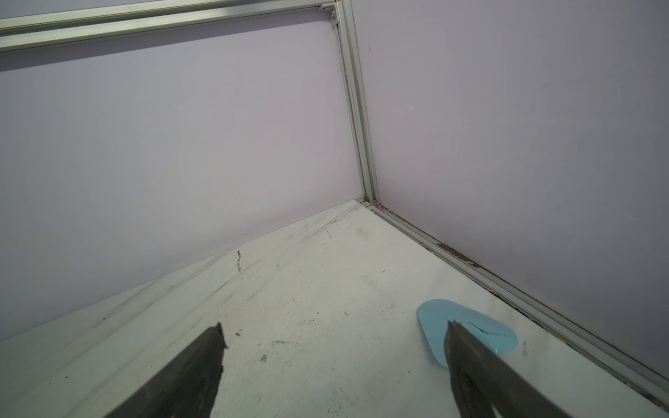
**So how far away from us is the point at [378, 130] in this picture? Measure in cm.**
50.1cm.

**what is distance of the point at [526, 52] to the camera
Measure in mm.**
229mm.

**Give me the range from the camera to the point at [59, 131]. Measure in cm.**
36.5cm.

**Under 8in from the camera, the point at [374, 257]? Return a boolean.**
False

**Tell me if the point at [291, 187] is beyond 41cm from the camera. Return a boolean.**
True

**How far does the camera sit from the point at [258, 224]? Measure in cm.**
52.7cm.

